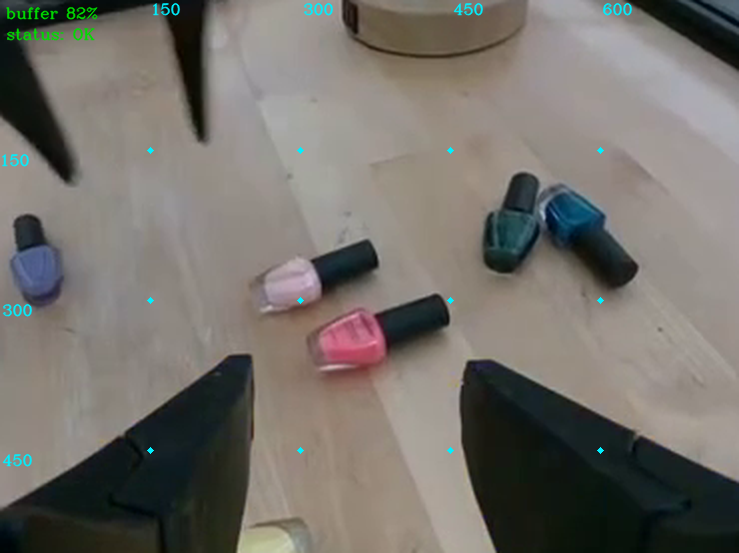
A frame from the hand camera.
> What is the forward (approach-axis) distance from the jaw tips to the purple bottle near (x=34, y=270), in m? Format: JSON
{"result_m": 0.21}
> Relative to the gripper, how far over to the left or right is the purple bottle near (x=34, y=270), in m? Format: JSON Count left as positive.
{"left_m": 0.14}
